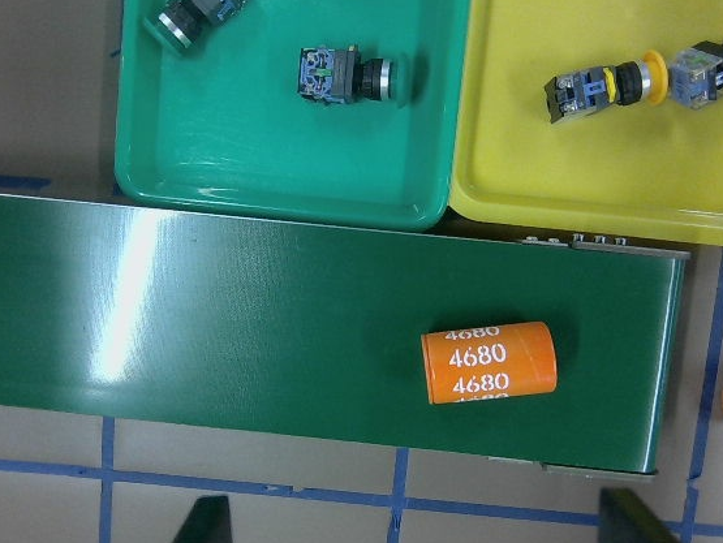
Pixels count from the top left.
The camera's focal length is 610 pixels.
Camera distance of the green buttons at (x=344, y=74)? 0.437 metres.
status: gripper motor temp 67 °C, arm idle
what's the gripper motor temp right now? 67 °C
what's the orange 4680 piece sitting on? It's lying on the dark green conveyor belt.
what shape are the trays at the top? They look rectangular with rounded corners.
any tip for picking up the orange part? Grip across its sides, it may roll.
